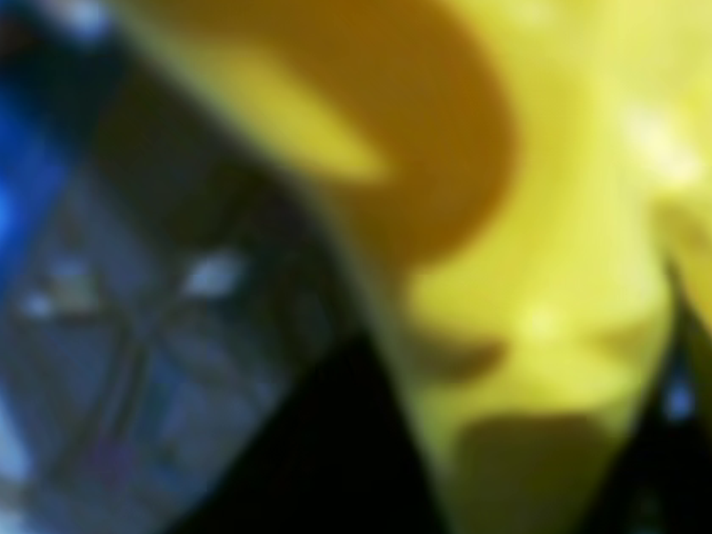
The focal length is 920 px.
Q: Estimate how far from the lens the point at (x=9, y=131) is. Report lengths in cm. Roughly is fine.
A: 12
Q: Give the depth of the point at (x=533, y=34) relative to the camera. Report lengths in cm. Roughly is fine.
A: 10
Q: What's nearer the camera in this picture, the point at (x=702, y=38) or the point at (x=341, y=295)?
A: point at (x=702, y=38)
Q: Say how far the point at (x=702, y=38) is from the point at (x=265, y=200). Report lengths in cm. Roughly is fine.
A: 6
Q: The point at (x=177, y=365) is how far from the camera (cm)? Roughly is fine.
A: 13
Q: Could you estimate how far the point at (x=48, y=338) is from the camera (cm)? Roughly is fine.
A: 13
